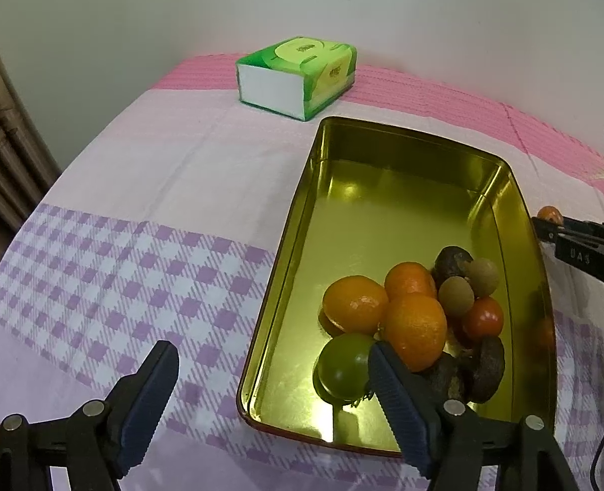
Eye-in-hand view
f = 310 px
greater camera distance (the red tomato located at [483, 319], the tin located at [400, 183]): the tin
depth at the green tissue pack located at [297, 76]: 288mm
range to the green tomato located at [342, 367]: 145mm
